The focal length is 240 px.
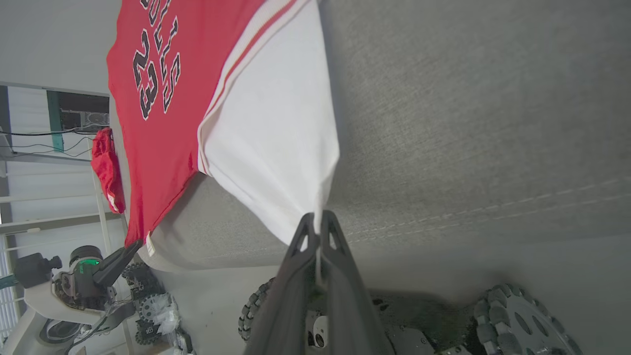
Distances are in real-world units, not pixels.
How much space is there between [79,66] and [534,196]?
1.167 meters

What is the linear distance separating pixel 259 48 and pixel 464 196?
128 mm

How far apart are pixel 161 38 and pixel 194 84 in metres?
0.086

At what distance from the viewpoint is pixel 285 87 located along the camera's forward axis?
129 mm

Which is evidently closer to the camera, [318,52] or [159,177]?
[318,52]

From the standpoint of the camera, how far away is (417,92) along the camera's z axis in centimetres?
9.3

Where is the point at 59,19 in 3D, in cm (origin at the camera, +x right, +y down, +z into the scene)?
(-69.8, -42.9, 61.9)

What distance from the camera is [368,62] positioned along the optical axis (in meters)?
0.103

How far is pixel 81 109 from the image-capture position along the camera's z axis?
1.225m

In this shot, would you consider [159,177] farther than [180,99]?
Yes

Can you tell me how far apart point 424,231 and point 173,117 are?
0.781ft

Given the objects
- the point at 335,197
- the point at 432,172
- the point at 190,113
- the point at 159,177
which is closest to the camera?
the point at 432,172

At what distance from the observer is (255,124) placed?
0.486ft

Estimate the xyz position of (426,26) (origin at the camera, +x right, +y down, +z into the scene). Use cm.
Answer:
(4.0, -5.4, 8.6)

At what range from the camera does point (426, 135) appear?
9.5 cm

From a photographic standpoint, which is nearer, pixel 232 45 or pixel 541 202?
pixel 541 202

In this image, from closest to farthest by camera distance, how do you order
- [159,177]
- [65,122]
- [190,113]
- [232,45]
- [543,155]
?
[543,155], [232,45], [190,113], [159,177], [65,122]

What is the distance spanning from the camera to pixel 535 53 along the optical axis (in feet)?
0.230

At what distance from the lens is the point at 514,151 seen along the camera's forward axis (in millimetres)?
78

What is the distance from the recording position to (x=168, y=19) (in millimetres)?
220

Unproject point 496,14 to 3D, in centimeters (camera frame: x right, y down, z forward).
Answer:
(5.8, -5.1, 7.4)

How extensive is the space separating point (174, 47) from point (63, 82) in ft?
3.219

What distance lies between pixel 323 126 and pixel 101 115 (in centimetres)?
169.1
